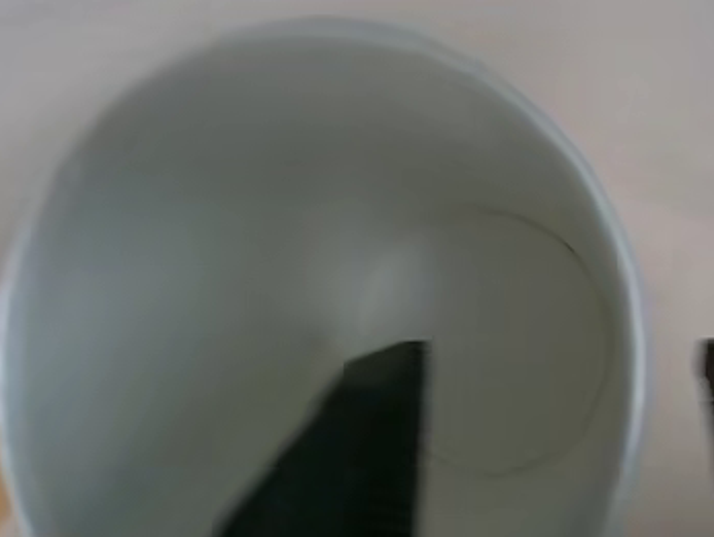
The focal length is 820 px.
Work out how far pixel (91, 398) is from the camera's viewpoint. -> 11.4 cm
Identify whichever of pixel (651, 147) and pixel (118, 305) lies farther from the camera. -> pixel (651, 147)
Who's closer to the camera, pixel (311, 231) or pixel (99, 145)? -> pixel (99, 145)
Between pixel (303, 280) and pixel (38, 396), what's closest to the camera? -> pixel (38, 396)
